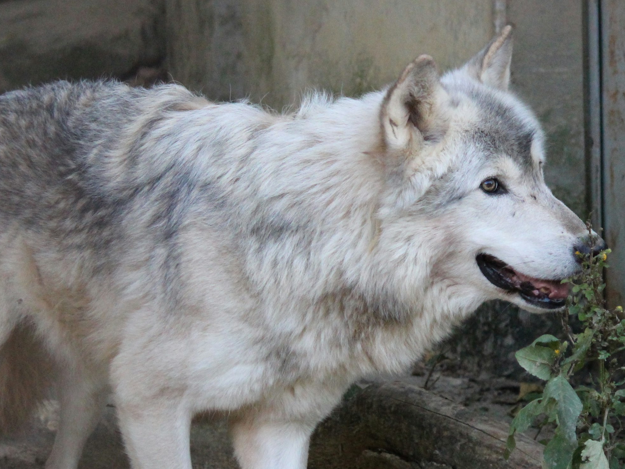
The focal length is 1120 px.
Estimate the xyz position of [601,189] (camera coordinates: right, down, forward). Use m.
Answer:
(1.24, -0.19, 4.87)

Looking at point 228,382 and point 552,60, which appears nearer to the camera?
point 228,382

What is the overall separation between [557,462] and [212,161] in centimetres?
140

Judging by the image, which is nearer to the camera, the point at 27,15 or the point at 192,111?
the point at 192,111

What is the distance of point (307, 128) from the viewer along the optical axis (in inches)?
132

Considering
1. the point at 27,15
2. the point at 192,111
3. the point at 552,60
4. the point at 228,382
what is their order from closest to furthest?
the point at 228,382
the point at 192,111
the point at 552,60
the point at 27,15

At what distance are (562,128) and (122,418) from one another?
239cm

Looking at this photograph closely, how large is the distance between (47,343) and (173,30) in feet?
12.9

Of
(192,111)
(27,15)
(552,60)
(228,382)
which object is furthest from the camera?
(27,15)

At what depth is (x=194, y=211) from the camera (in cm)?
336

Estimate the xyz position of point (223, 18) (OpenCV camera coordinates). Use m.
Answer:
(-0.54, -1.29, 6.77)

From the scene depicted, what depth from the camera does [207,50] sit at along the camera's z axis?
690cm

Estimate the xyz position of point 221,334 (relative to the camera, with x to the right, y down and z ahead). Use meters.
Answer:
(-0.26, 0.29, 3.18)

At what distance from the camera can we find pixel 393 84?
3026mm

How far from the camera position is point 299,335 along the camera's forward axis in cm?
317

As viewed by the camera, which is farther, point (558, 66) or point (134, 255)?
point (558, 66)

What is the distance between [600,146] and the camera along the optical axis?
4.84 meters

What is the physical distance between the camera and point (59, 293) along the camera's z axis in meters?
3.80

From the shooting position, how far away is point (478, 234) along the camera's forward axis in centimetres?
303

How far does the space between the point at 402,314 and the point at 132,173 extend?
1064 mm

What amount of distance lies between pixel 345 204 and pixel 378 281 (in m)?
0.24

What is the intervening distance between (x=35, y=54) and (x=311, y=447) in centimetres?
413

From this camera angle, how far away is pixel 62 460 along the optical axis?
14.0 ft
